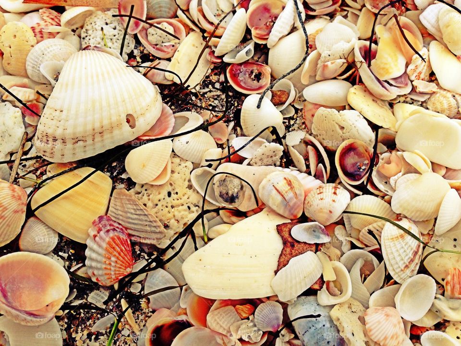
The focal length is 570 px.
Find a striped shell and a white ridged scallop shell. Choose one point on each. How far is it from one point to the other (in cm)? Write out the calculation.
Striped shell: at (108, 252), depth ≈ 21.7 cm
White ridged scallop shell: at (95, 108), depth ≈ 22.1 cm
Offset across the image ≈ 5.6 cm
Depth offset = 22.1 - 21.7 = 0.4 cm
Total distance = √(offset across the image² + depth offset²) = √(5.6² + 0.4²) = 5.6 cm
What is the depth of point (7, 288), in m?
0.211
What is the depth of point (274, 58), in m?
0.245
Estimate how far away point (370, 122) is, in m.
0.234
